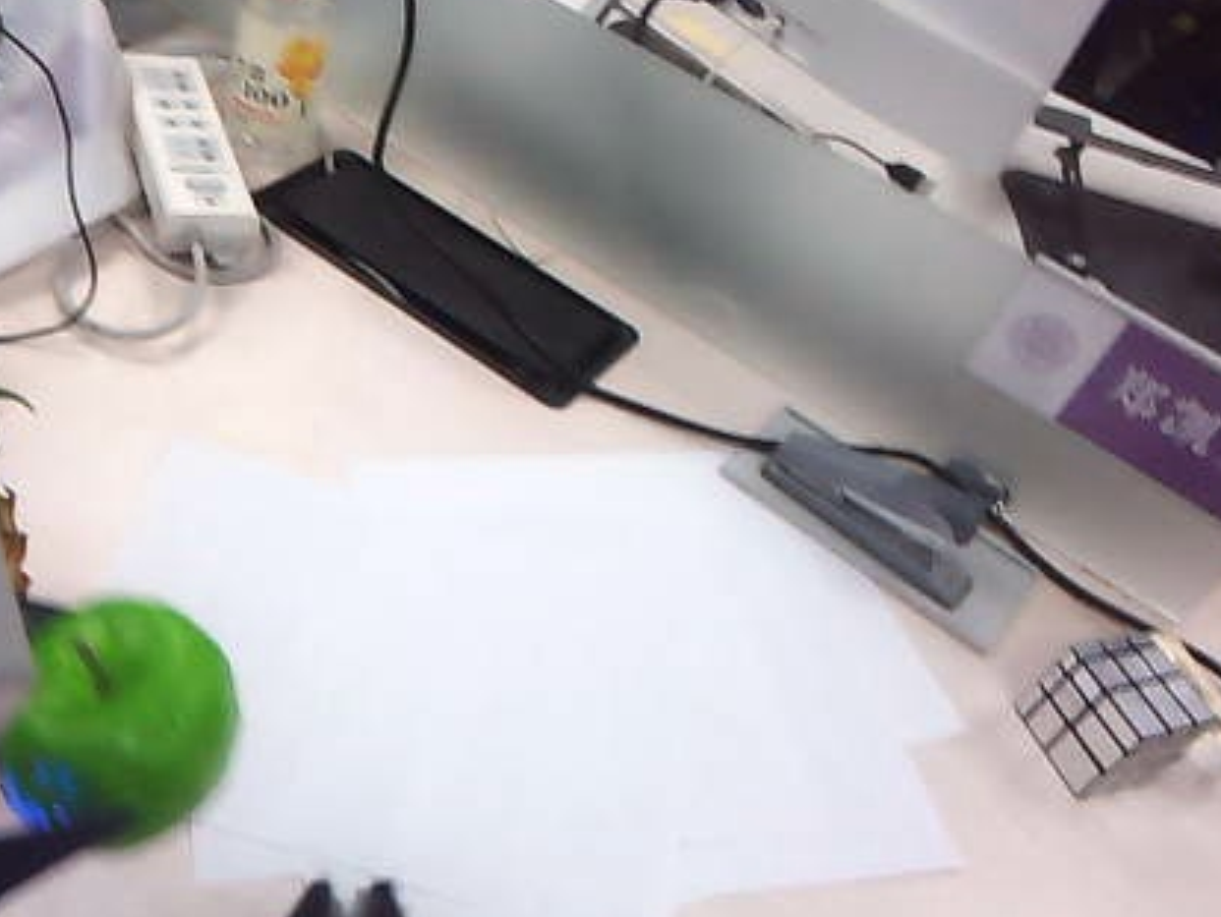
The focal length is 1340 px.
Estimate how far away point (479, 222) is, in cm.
95.4
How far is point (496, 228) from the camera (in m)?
0.957
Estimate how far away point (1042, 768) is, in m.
0.712
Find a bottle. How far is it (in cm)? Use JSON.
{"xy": [281, 51], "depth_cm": 87.7}
